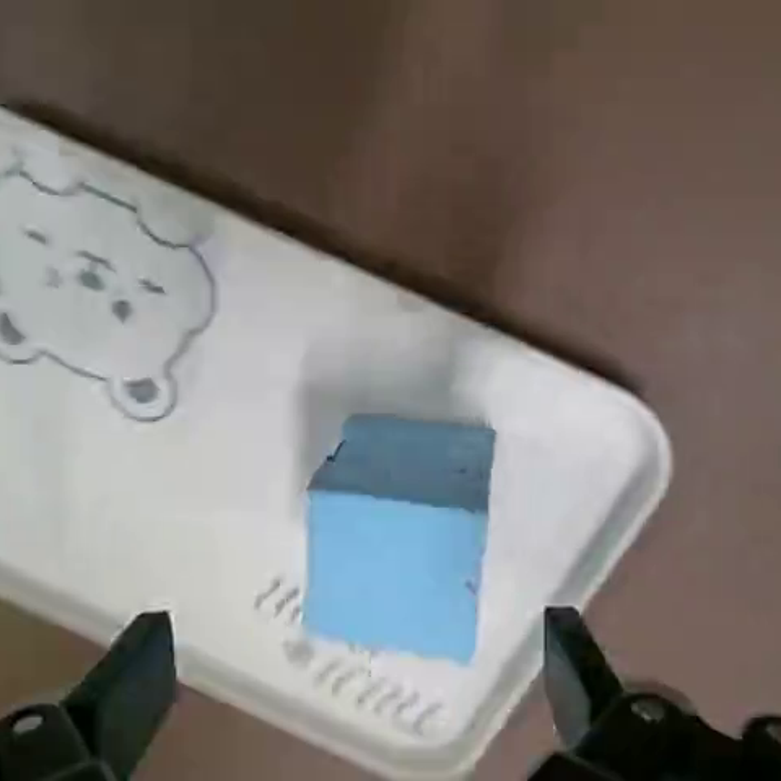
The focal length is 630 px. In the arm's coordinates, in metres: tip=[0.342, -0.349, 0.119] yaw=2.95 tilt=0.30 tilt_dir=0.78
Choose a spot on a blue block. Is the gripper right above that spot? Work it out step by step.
Blue block: at (392, 565)
Where the gripper would land: (402, 501)
Gap right in the picture ~ -0.002 m
Gap up in the picture ~ -0.022 m
Picture right, in the arm's axes = (cos(yaw), sin(yaw)) = (cos(2.95), sin(2.95)) = (-0.982, 0.190)
Picture up, in the arm's axes = (-sin(yaw), cos(yaw)) = (-0.190, -0.982)
Move = gap right * picture right + gap up * picture up = -0.002 * (-0.982, 0.190) + (-0.022) * (-0.190, -0.982) = (0.006, 0.021) m
New position = tip + move = (0.342, -0.349) + (0.006, 0.021) = (0.348, -0.328) m
Length of the move = sqrt(0.006**2 + 0.021**2) = 0.022 m
Lined up (within 0.02 m)? 0.022 >= 0.02, so no
